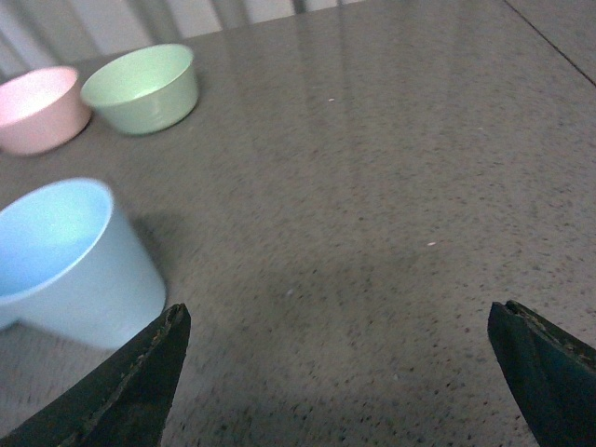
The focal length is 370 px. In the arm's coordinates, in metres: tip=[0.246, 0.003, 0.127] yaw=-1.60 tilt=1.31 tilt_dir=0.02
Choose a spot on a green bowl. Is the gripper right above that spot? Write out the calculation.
Green bowl: at (125, 83)
Where the gripper would land: (355, 433)
Offset right in the picture: about -0.219 m
Offset up in the picture: about 0.355 m
Picture right, in the arm's axes = (cos(yaw), sin(yaw)) = (cos(-1.60), sin(-1.60)) = (-0.029, -1.000)
Picture up, in the arm's axes = (-sin(yaw), cos(yaw)) = (1.000, -0.029)
Move = offset right * picture right + offset up * picture up = -0.219 * (-0.029, -1.000) + 0.355 * (1.000, -0.029) = (0.361, 0.209) m
Target = tip + move = (0.246, 0.003) + (0.361, 0.209) = (0.607, 0.212) m
Distance to move = sqrt(0.361^2 + 0.209^2) = 0.417 m
Lined up (within 0.02 m)? 0.417 >= 0.02, so no
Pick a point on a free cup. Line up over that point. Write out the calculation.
Free cup: at (79, 278)
Where the gripper would land: (355, 433)
Offset right in the picture: about -0.114 m
Offset up in the picture: about 0.047 m
Picture right, in the arm's axes = (cos(yaw), sin(yaw)) = (cos(-1.60), sin(-1.60)) = (-0.029, -1.000)
Picture up, in the arm's axes = (-sin(yaw), cos(yaw)) = (1.000, -0.029)
Move = offset right * picture right + offset up * picture up = -0.114 * (-0.029, -1.000) + 0.047 * (1.000, -0.029) = (0.050, 0.113) m
Target = tip + move = (0.246, 0.003) + (0.050, 0.113) = (0.296, 0.116) m
Distance to move = sqrt(0.050^2 + 0.113^2) = 0.124 m
Lined up to begin with (within 0.02 m)? 0.124 >= 0.02, so no
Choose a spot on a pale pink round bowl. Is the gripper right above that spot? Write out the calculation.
Pale pink round bowl: at (44, 114)
Where the gripper would land: (355, 433)
Offset right in the picture: about -0.278 m
Offset up in the picture: about 0.285 m
Picture right, in the arm's axes = (cos(yaw), sin(yaw)) = (cos(-1.60), sin(-1.60)) = (-0.029, -1.000)
Picture up, in the arm's axes = (-sin(yaw), cos(yaw)) = (1.000, -0.029)
Move = offset right * picture right + offset up * picture up = -0.278 * (-0.029, -1.000) + 0.285 * (1.000, -0.029) = (0.293, 0.270) m
Target = tip + move = (0.246, 0.003) + (0.293, 0.270) = (0.539, 0.273) m
Distance to move = sqrt(0.293^2 + 0.270^2) = 0.398 m
Lined up (within 0.02 m)? 0.398 >= 0.02, so no
